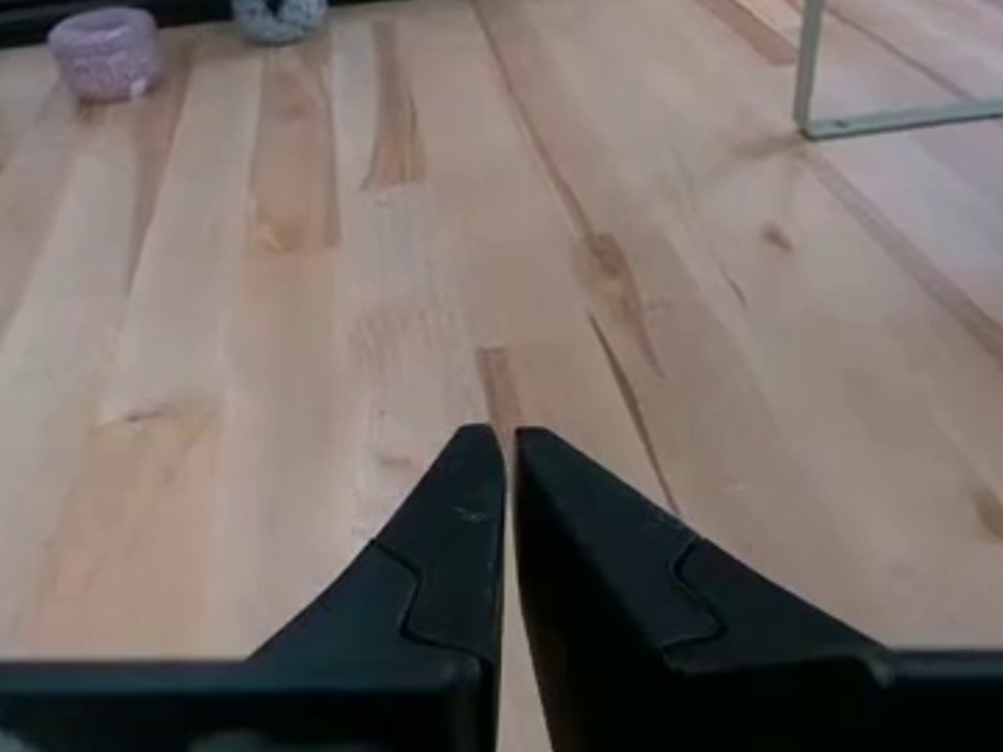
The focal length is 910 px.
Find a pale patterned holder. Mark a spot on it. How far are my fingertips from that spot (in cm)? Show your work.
Where the fingertips would meet: pixel (522, 476), depth: about 10.9 cm
Pale patterned holder: pixel (101, 43), depth: about 51.5 cm
Forward = object depth - fingertip depth = 51.5 - 10.9 = 40.6 cm
Right of the fingertips: about -20.1 cm
Down from the fingertips: about -17.7 cm
Straight-line distance = sqrt(forward^2 + right^2 + down^2) = sqrt(40.6^2 + (-20.1)^2 + (-17.7)^2) = 48.6 cm
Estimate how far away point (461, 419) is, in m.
0.291
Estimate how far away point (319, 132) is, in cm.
47.4
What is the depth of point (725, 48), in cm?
51.6
